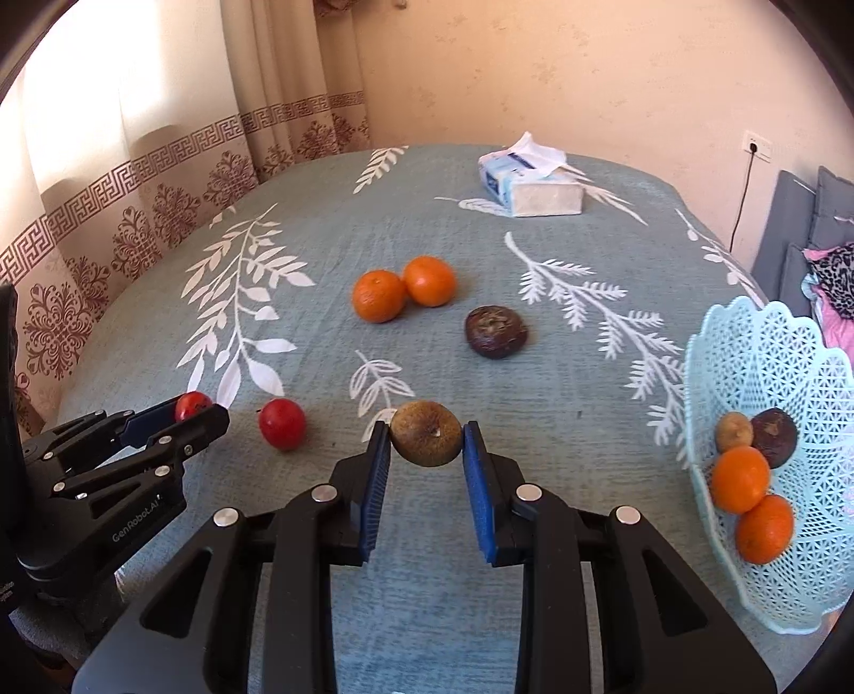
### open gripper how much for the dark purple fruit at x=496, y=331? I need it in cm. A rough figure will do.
4

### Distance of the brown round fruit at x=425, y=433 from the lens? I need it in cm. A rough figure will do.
11

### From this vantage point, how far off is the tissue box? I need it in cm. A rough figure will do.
31

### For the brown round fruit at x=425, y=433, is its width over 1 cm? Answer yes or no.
yes

